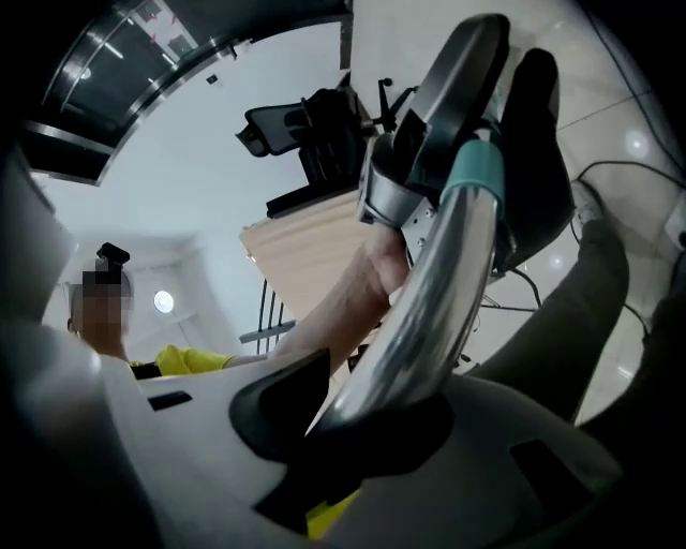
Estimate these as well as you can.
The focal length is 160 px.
the surface at column 353, row 132 depth (from camera): 73.4 cm
